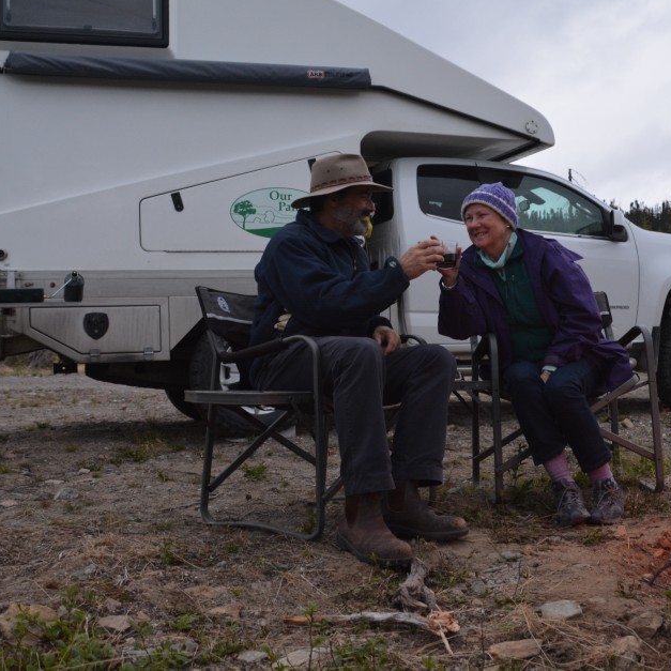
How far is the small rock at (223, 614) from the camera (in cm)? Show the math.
Edge pixels: (206, 611), (239, 614)
Actual span ≈ 9.0 cm
Span in pixels = sqrt((239 - 206)^2 + (614 - 611)^2) = 33 px
Focal length ≈ 900 px
Distance = focal length * actual span / span in pixels = 900 * 9.0 / 33 = 245.5 cm
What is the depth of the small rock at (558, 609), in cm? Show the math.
Edge pixels: (539, 613), (581, 608)
Actual span ≈ 11.5 cm
Span in pixels = sqrt((581 - 539)^2 + (613 - 608)^2) = 42 px
Distance = focal length * actual span / span in pixels = 900 * 11.5 / 42 = 246.4 cm
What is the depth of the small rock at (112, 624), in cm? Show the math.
Edge pixels: (97, 623), (131, 623)
Actual span ≈ 8.7 cm
Span in pixels = 131 - 97 = 34 px
Distance = focal length * actual span / span in pixels = 900 * 8.7 / 34 = 230.3 cm
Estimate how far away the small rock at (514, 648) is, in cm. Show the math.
Edge pixels: (488, 653), (541, 647)
Actual span ≈ 13.0 cm
Span in pixels = sqrt((541 - 488)^2 + (653 - 647)^2) = 53 px
Distance = focal length * actual span / span in pixels = 900 * 13.0 / 53 = 220.8 cm
